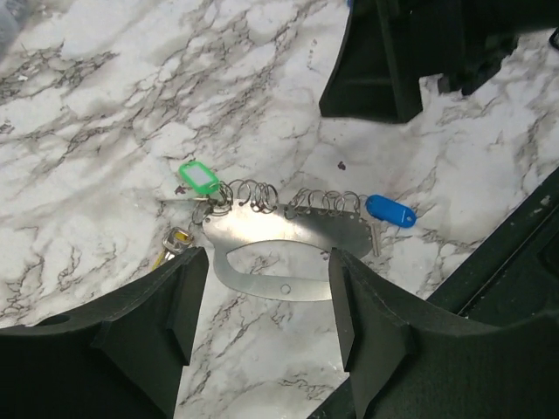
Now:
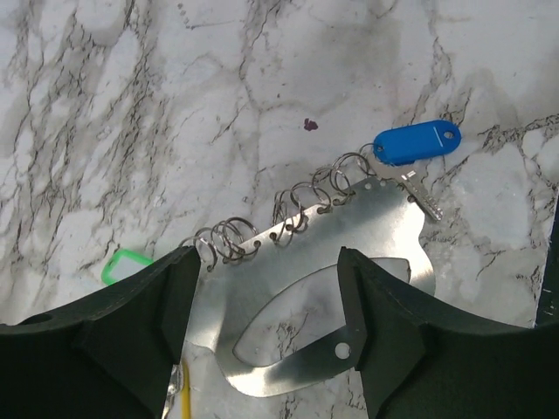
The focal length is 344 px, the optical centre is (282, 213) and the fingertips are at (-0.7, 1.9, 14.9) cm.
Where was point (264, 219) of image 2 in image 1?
[286, 197]
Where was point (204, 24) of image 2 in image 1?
[318, 71]
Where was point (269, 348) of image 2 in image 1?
[246, 265]
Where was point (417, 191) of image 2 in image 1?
[375, 236]
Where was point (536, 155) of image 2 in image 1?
[445, 257]
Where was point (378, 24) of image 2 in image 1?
[411, 138]
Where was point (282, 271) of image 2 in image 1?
[278, 230]
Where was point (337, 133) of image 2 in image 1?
[353, 179]
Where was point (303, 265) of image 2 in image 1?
[292, 234]
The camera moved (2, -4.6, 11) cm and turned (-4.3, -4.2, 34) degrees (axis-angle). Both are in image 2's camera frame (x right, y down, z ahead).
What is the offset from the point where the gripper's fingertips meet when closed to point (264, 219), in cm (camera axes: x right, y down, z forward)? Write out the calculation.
In image 1: (286, 197)
Lens distortion: small
With the camera's turn undone = (286, 197) rotated by (4.3, 4.2, -34) degrees = (293, 166)
Shift in y = 166 - 219 = -53 px
Pixels from centre = 166 - 213 = -47 px
Depth = (focal length × move down - pixels from centre × move ahead) / shift = (344 × (-4.6) - (-47) × 11) / (-53) = (-1582.4 - (-517)) / (-53) = -1065.4 / (-53) = 20.1 cm
Right of the camera = (x - centre x) × depth / focal length = (264 - 282) × 20.1 / 344 = -1.1 cm
Down from the camera = (y - centre y) × depth / focal length = (219 - 213) × 20.1 / 344 = 0.4 cm
From the fingertips = (right, down, depth) - fingertips = (-1.1, 0.4, 20.1) - (-0.7, 1.9, 14.9) = (-0.4, -1.5, 5.2) cm
Would closing now pinch that exact spot? no
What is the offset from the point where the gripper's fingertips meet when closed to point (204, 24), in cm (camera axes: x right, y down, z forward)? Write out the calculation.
In image 1: (318, 71)
Lens distortion: small
With the camera's turn undone = (318, 71) rotated by (4.3, 4.2, -34) degrees = (247, 38)
Shift in x = 247 - 204 = 43 px
Pixels from centre = 247 - 282 = -35 px
Depth = (focal length × move right - pixels from centre × move ahead) / shift = (344 × 2 - (-35) × 11) / 43 = (688 - (-385)) / 43 = 1073 / 43 = 25.0 cm
Right of the camera ≈ -5.7 cm
Down from the camera ≈ -14.0 cm
From the fingertips = (right, down, depth) - fingertips = (-5.7, -14.0, 25.0) - (-0.7, 1.9, 14.9) = (-5.0, -15.9, 10.1) cm
Would closing now pinch that exact spot? no
